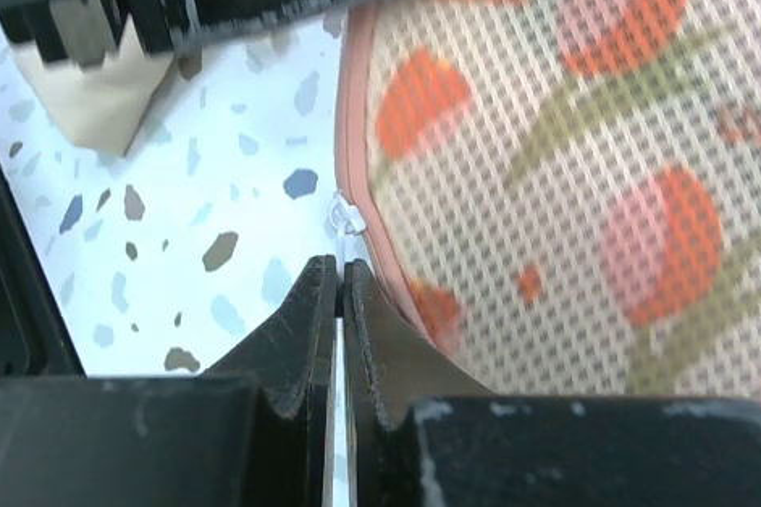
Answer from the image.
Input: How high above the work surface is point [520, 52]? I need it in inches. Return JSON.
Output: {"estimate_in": 3.2}
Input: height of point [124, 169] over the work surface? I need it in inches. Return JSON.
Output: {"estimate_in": 0.0}
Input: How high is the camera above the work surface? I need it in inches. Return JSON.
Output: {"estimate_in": 7.8}
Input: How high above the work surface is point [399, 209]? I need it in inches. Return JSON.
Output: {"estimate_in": 3.2}
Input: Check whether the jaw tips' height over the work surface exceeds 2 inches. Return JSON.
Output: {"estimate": true}
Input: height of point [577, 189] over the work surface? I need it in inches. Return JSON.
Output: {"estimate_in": 3.0}
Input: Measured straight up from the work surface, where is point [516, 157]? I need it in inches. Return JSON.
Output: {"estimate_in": 3.1}
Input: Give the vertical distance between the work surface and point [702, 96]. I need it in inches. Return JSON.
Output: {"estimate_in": 2.9}
